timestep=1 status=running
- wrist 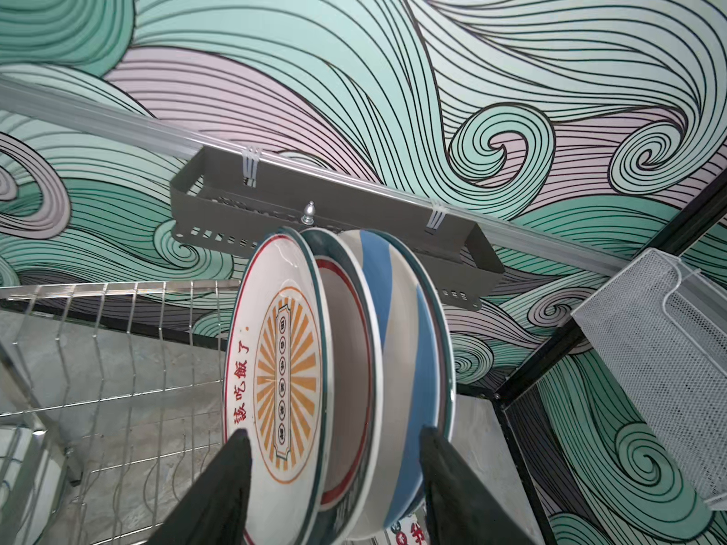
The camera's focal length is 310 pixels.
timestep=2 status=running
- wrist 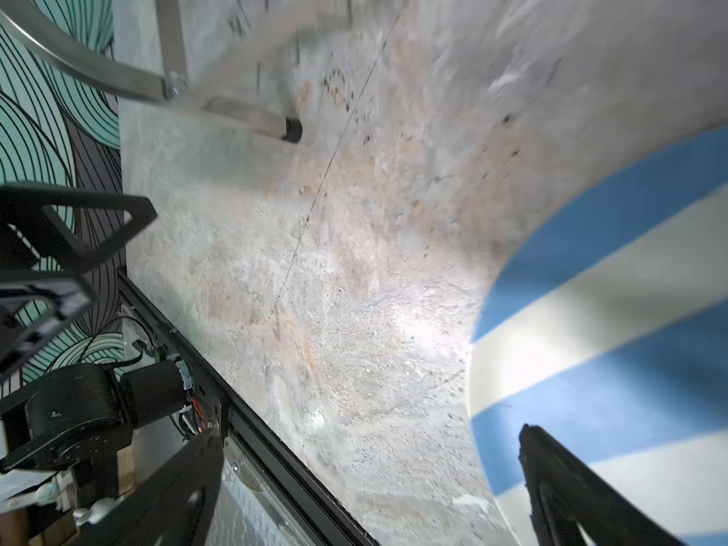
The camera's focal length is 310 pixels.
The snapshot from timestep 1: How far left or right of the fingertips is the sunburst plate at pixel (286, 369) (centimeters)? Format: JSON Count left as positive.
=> {"left_cm": 3.1}
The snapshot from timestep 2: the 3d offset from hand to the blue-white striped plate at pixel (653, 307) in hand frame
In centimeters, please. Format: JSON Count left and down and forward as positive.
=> {"left_cm": -10.8, "down_cm": -2.3, "forward_cm": 3.4}
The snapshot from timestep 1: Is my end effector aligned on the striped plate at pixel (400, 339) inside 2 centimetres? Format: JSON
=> {"value": false}
